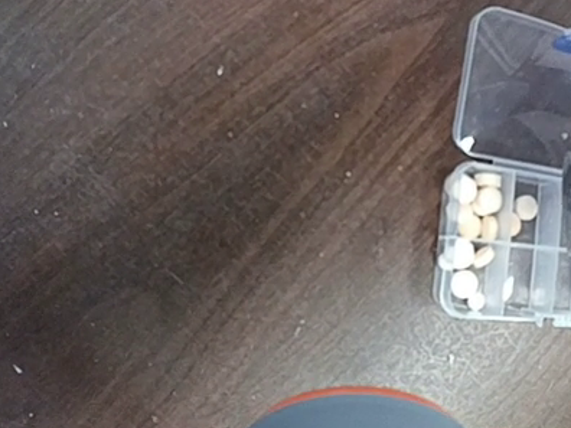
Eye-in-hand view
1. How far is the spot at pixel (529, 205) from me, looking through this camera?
~19.6 centimeters.
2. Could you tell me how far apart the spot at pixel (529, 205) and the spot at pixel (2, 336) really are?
~24.5 centimeters.
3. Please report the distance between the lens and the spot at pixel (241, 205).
~20.0 centimeters.
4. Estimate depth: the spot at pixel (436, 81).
~20.7 centimeters.
